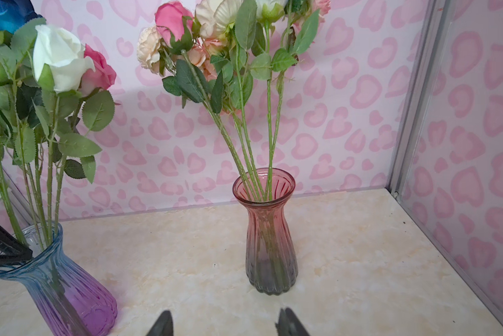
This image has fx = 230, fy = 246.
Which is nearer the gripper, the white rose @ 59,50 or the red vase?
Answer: The white rose is nearest.
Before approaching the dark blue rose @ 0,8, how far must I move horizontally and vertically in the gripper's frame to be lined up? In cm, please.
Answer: You'd move 25.6 centimetres to the left and 14.6 centimetres up.
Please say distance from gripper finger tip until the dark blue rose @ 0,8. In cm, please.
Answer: I'd put it at 39.8 centimetres.
